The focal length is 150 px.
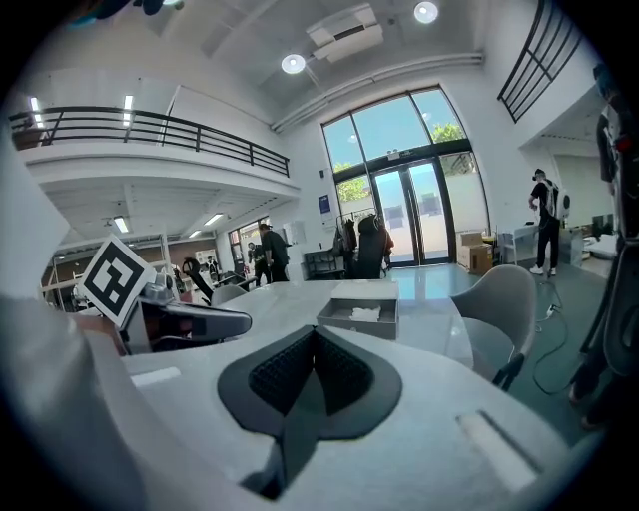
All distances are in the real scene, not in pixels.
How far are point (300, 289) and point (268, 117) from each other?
519.6 centimetres

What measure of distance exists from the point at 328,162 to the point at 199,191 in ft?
10.889

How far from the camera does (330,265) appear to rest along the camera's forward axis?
3.815 m

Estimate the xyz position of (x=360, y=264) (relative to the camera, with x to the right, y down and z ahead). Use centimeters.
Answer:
(43.5, 11.6, 149.6)

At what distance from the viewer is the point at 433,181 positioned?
2.726 meters

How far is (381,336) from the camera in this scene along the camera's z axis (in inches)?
13.76

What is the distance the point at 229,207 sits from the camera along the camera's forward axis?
418.6cm

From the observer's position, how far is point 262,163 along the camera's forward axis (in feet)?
11.244

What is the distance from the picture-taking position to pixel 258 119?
339.4cm

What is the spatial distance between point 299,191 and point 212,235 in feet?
15.278

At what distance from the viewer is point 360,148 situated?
11.046ft

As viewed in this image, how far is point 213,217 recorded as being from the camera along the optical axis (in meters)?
3.769

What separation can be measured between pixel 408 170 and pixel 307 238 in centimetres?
316.3

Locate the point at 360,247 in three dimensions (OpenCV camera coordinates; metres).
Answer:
(0.448, -0.069, 1.543)

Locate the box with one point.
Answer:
(360, 317)

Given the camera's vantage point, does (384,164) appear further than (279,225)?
No

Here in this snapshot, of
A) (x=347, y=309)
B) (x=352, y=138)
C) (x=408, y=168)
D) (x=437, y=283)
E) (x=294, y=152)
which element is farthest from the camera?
(x=294, y=152)

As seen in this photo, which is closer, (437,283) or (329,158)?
(437,283)
